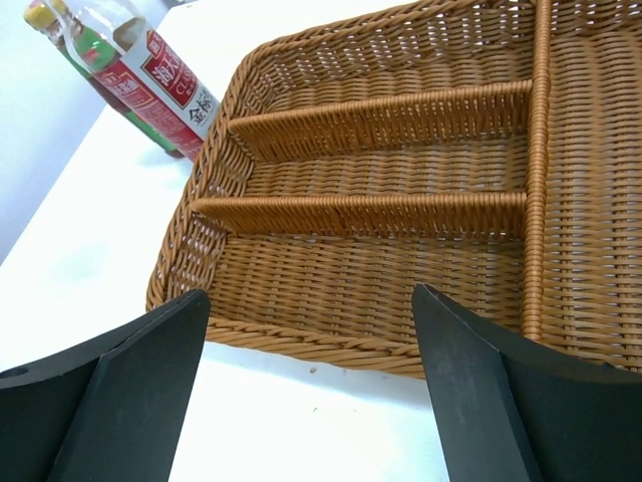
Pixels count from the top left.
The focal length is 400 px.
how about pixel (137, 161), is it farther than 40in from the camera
Nope
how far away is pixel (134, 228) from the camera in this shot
~18.0in
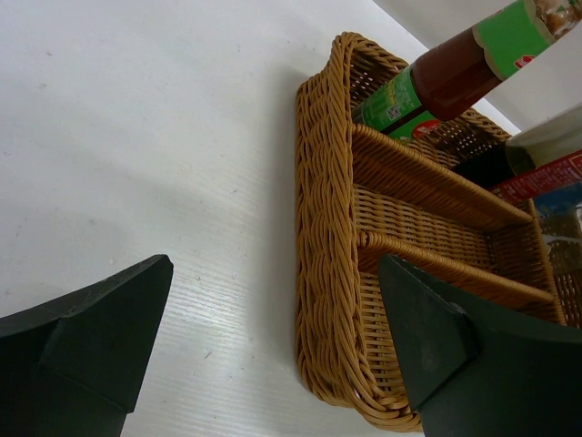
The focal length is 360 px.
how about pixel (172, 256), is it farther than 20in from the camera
Nope
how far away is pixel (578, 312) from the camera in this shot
~16.1in
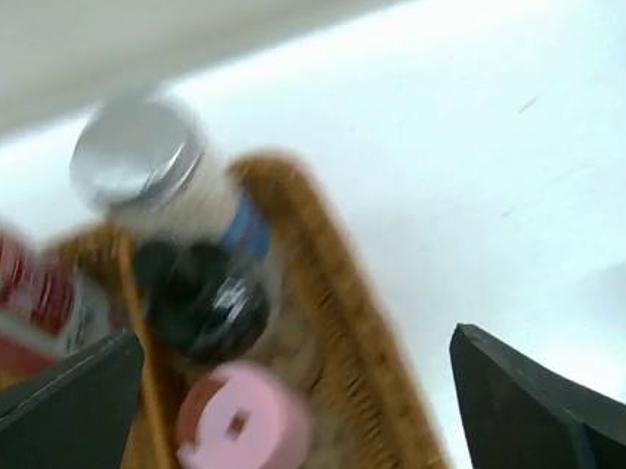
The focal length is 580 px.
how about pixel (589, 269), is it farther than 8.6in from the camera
Yep
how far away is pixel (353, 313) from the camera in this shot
~11.9in
